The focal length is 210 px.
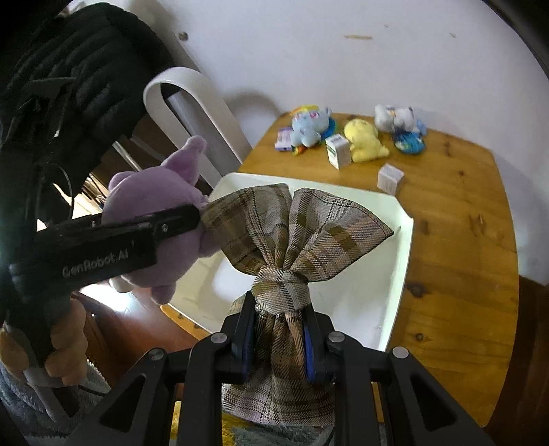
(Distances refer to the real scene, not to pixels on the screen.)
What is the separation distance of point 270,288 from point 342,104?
55.3 centimetres

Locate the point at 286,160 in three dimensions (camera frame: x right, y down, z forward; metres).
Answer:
(0.026, -0.173, 0.452)

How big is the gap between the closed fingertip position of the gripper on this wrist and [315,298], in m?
0.17

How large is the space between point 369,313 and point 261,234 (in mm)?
213

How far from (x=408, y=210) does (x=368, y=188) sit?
0.09 meters

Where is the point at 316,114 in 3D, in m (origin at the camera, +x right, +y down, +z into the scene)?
(0.095, -0.286, 0.423)

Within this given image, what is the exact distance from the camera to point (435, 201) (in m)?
0.30

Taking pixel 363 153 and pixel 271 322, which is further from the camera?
pixel 363 153

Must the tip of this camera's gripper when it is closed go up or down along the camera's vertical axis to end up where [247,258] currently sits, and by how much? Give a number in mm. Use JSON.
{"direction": "up", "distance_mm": 25}

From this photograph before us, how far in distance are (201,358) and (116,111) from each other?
2.207 feet

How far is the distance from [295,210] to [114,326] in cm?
184.2

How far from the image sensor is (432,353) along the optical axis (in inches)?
7.77

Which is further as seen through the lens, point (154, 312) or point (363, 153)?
point (154, 312)

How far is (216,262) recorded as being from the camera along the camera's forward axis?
34.8 centimetres

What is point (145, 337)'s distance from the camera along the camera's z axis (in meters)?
1.13

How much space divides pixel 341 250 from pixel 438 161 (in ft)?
1.44

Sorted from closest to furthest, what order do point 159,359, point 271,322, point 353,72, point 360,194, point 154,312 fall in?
point 159,359, point 271,322, point 360,194, point 353,72, point 154,312

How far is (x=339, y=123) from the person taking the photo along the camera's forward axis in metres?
0.47

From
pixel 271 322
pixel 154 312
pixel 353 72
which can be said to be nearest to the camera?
pixel 271 322

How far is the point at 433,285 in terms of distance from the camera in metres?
0.24

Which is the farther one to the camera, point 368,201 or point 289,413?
point 368,201

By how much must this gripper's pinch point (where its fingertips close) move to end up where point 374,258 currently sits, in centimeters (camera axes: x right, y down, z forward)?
(14.1, -0.7, 14.9)

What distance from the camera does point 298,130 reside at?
0.43 metres

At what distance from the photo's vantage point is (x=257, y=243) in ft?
0.38

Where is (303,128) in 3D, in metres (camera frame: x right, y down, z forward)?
(0.064, -0.244, 0.423)

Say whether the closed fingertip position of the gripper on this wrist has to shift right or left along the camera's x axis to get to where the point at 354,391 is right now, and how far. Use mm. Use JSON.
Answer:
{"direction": "right", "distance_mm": 23}

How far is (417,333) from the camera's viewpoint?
0.22 meters
